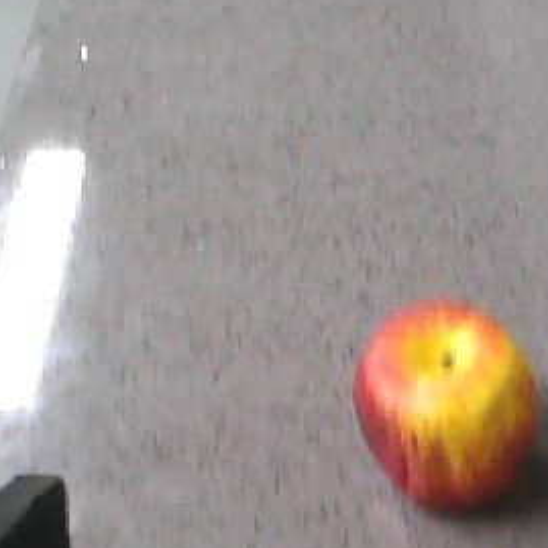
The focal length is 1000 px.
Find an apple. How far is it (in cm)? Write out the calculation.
Position in the image: (447, 398)
Endpoints: (376, 332), (516, 472)
Apparent size = √((516 − 376)² + (472 − 332)²) = 198 px
Physical size ≈ 7.8 cm
Depth = focal length × physical size / apparent size = 1000 × 7.8 / 198 = 39.4 cm
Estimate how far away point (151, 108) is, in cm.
62.0
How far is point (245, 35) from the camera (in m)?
0.671
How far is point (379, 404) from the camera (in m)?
0.379
